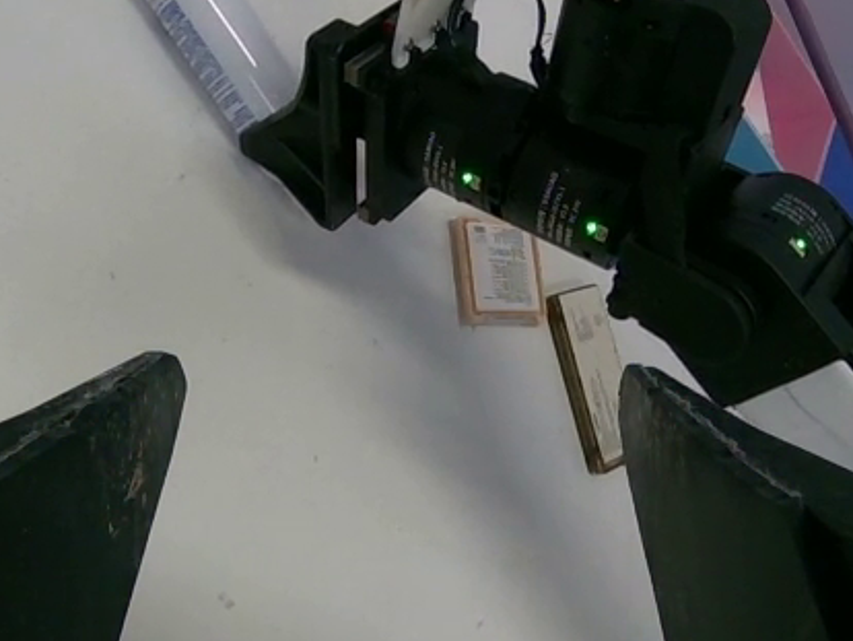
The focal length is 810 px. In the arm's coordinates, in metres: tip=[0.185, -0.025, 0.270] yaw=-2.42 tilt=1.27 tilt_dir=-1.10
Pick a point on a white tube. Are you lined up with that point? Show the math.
White tube: pixel (215, 29)
Where the gripper would land if it went straight down: (26, 461)
Gap right in the image ≈ 0.051 m
Gap up in the image ≈ 0.219 m
Image right, in the arm's axes = (cos(yaw), sin(yaw)) = (cos(-2.42), sin(-2.42)) = (-0.751, -0.661)
Image up, in the arm's axes = (-sin(yaw), cos(yaw)) = (0.661, -0.751)
Move = gap right · image right + gap up · image up = 0.051 · (-0.751, -0.661) + 0.219 · (0.661, -0.751) = (0.106, -0.198) m
Target = tip + move = (0.185, -0.025) + (0.106, -0.198) = (0.291, -0.223) m
Length of the move = √(0.106² + (-0.198)²) = 0.225 m
Lined up (within 0.02 m)? 0.225 ≥ 0.02, so no
